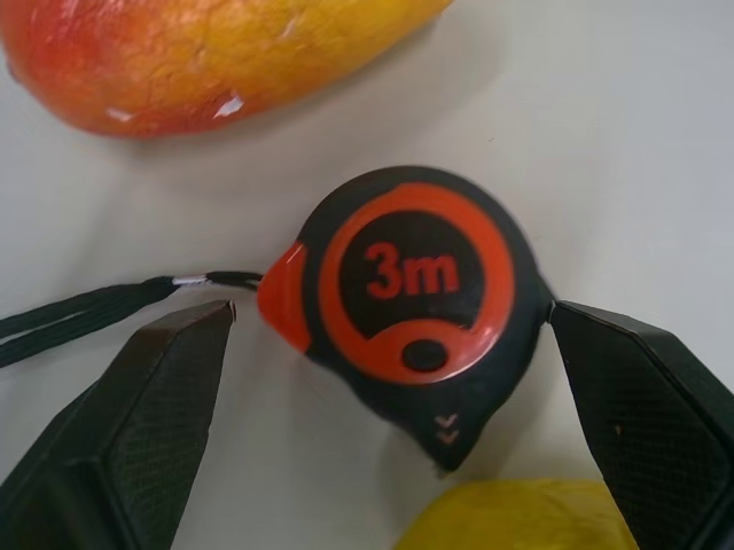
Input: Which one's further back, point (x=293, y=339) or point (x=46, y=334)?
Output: point (x=46, y=334)
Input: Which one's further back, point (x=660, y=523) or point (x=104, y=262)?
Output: point (x=104, y=262)
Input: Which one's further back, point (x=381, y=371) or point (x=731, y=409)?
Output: point (x=381, y=371)
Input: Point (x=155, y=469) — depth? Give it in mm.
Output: 64 millimetres
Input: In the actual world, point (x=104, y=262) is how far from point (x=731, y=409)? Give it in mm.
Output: 143 millimetres
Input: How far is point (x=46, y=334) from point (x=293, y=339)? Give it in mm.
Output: 73 millimetres
